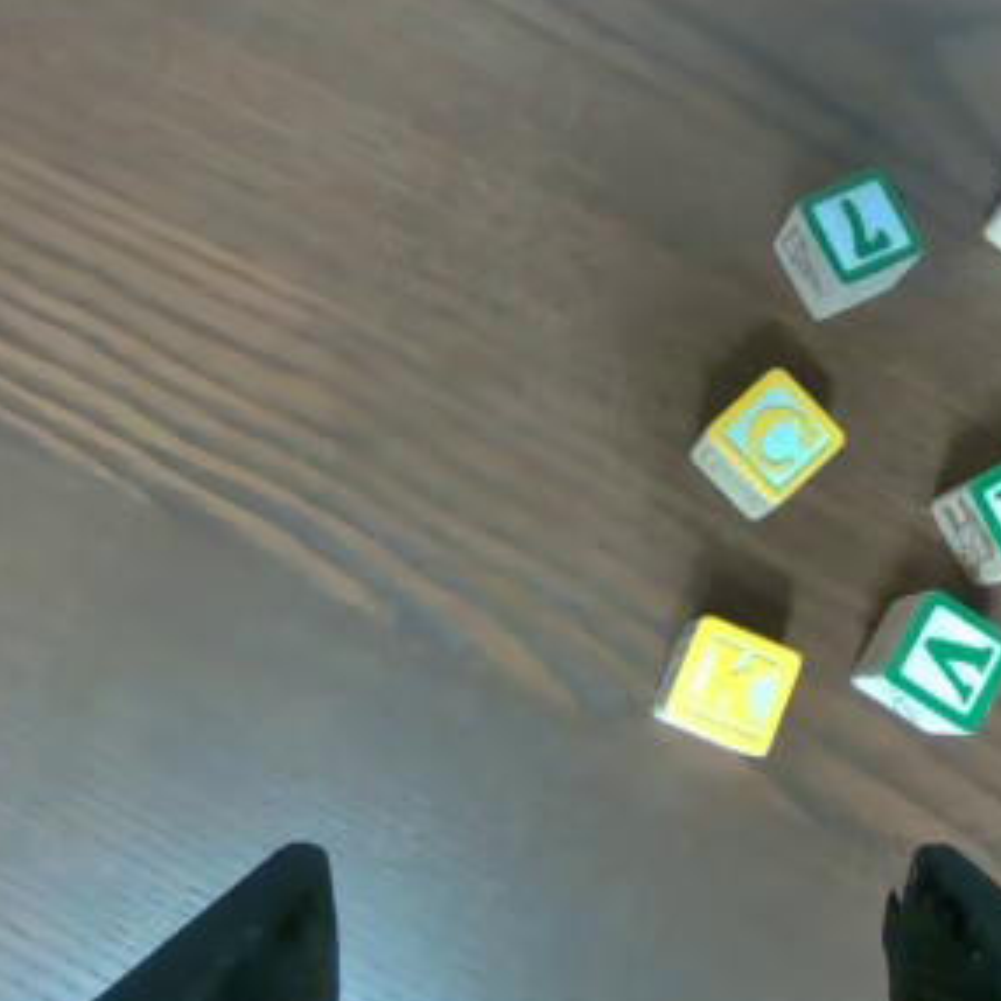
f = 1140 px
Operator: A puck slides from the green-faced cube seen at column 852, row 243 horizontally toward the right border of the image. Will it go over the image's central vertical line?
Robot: no
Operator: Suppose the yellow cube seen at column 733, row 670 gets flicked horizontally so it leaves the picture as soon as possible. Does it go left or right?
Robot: right
